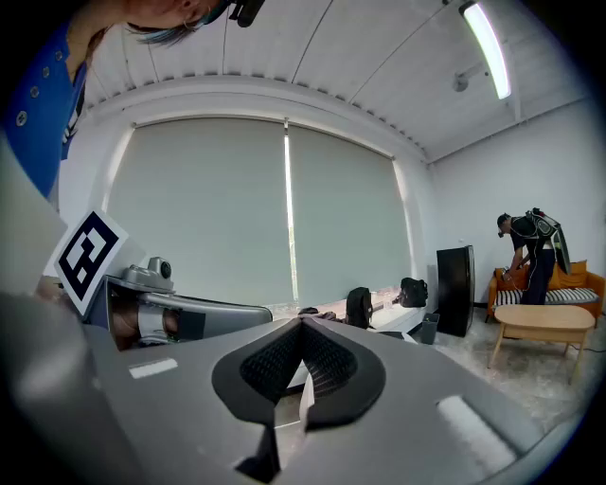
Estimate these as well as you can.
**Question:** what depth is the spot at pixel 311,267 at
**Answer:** Seen from the camera, the spot at pixel 311,267 lies at a depth of 4.0 ft.

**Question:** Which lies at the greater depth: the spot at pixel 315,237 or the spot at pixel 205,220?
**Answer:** Of the two, the spot at pixel 315,237 and the spot at pixel 205,220, the farther is the spot at pixel 315,237.

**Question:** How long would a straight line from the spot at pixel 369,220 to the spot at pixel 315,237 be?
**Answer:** The spot at pixel 315,237 lies at a distance from the spot at pixel 369,220 of about 2.4 ft.

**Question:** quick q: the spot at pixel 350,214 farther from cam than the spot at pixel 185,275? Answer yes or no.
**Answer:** yes

